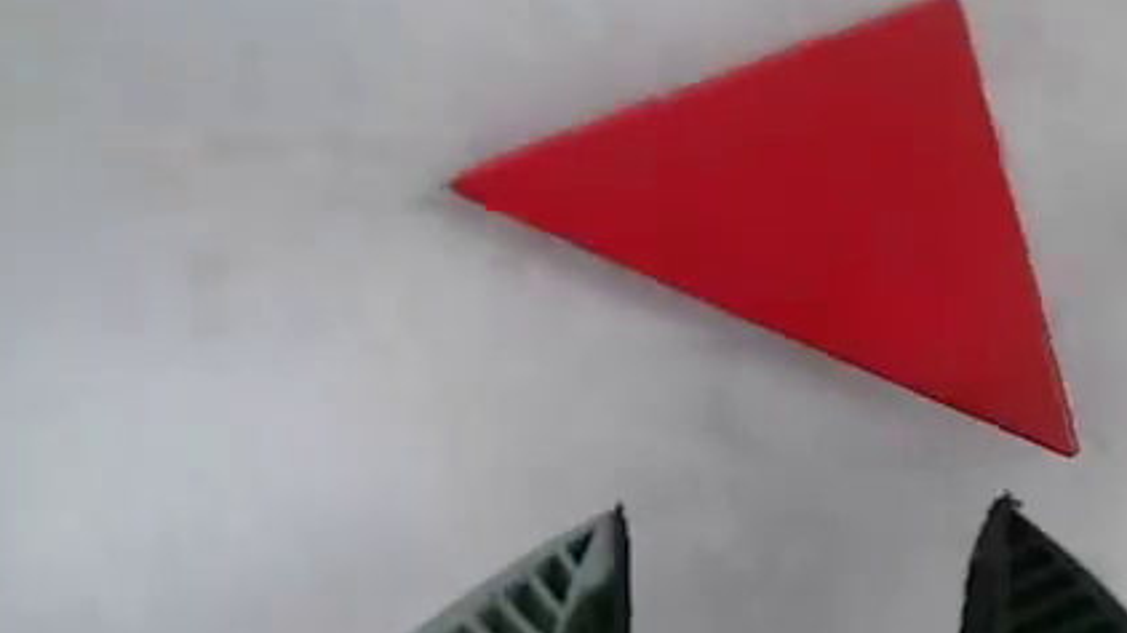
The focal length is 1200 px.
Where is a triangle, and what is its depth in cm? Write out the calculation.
Position in the image: (810, 217)
Edges: (761, 324), (897, 8)
Size in pixels = sqrt((897 - 761)**2 + (324 - 8)**2) = 344 px
Physical size ~ 4.4 cm
Depth = focal length * physical size / size in pixels = 1200 * 4.4 / 344 = 15.3 cm
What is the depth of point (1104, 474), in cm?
17.7
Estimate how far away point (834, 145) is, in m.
0.156
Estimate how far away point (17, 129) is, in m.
0.160
